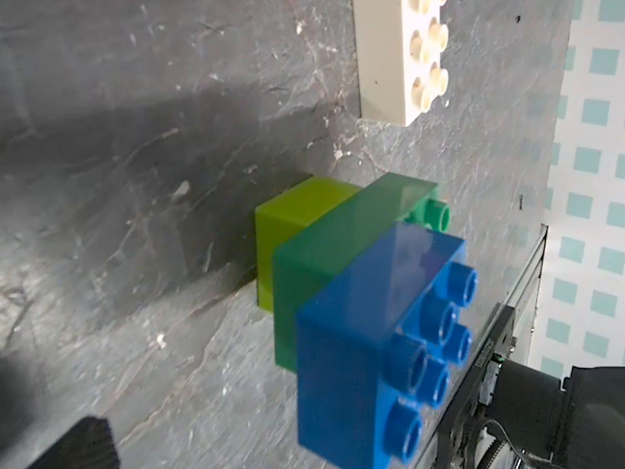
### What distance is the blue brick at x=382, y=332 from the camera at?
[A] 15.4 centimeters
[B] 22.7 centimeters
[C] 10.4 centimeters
C

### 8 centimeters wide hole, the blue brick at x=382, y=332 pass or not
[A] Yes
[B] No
A

